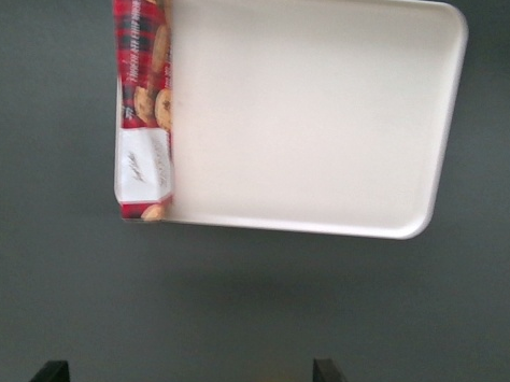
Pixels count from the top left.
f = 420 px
1. Camera distance of the box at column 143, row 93 (metres)?
0.405 m
2. In the gripper's camera frame: up or down to point at the tray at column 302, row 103?
up
3. Is the box right of the gripper or left of it?
left
